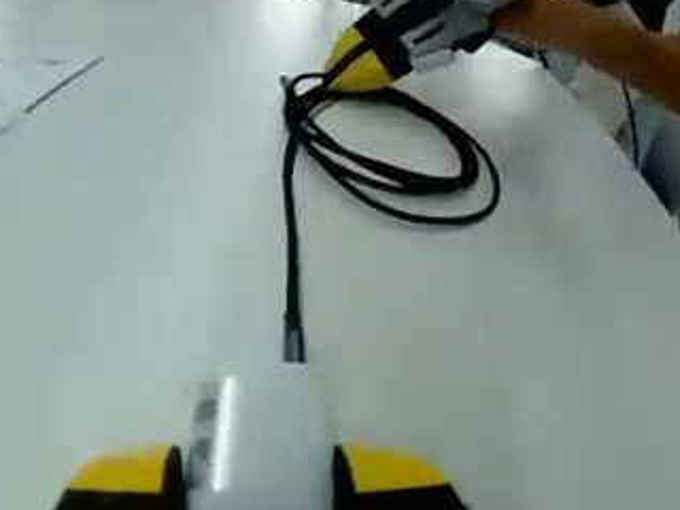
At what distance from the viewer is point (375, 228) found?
0.227 meters

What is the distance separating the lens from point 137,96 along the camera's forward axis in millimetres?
276

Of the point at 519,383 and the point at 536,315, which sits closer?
the point at 519,383

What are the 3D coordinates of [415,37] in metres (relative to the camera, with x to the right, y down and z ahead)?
(0.059, -0.151, 0.288)

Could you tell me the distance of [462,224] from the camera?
0.822 feet

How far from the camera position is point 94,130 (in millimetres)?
235

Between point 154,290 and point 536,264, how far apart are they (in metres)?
0.203

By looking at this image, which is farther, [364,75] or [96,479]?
[364,75]

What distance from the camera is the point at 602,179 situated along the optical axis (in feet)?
1.222

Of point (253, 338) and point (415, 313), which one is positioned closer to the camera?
point (253, 338)

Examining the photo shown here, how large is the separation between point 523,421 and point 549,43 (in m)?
0.278

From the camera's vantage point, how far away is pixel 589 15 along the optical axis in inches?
11.02

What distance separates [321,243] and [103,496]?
0.504 ft

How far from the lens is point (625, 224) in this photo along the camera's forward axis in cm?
31.9

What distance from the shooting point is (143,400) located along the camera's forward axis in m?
0.132

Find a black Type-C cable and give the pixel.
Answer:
[292, 232]

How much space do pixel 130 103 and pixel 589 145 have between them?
45.3 centimetres

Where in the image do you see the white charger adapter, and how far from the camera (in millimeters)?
(262, 453), 93 millimeters

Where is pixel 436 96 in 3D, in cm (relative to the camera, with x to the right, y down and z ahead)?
(9.5, -14.5, 39.6)
